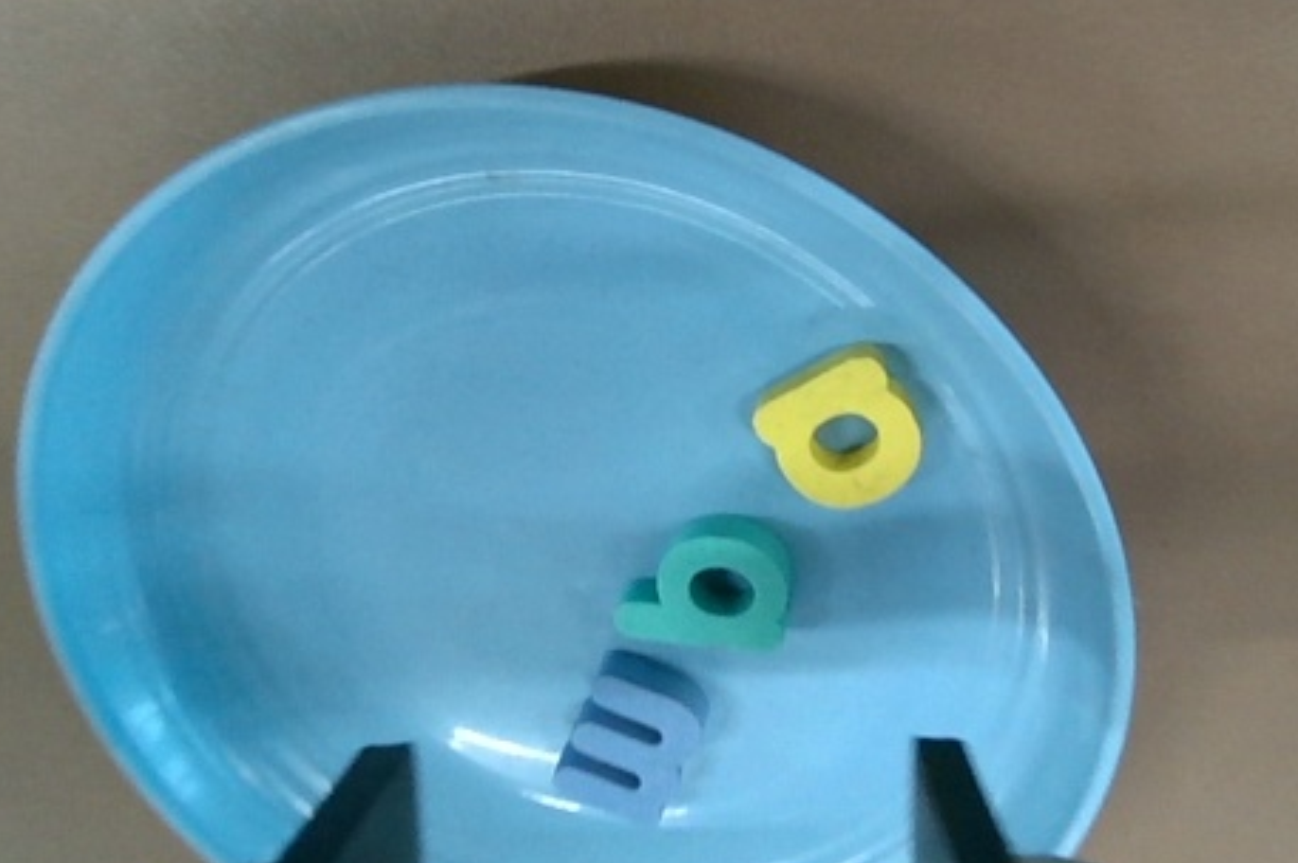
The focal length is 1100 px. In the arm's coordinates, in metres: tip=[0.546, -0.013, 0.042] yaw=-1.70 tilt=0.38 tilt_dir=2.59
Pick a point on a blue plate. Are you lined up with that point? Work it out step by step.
Blue plate: pixel (401, 381)
Going straight down, the gripper lands at: (713, 620)
Offset right in the picture ≈ -0.057 m
Offset up in the picture ≈ 0.042 m
Picture right, in the arm's axes = (cos(yaw), sin(yaw)) = (cos(-1.70), sin(-1.70)) = (-0.129, -0.992)
Picture up, in the arm's axes = (-sin(yaw), cos(yaw)) = (0.992, -0.129)
Move = offset right × picture right + offset up × picture up = -0.057 × (-0.129, -0.992) + 0.042 × (0.992, -0.129) = (0.049, 0.051) m
Goal = tip + move = (0.546, -0.013) + (0.049, 0.051) = (0.595, 0.038) m
Length of the move = √(0.049² + 0.051²) = 0.071 m
Lined up (within 0.02 m)? 0.071 ≥ 0.02, so no
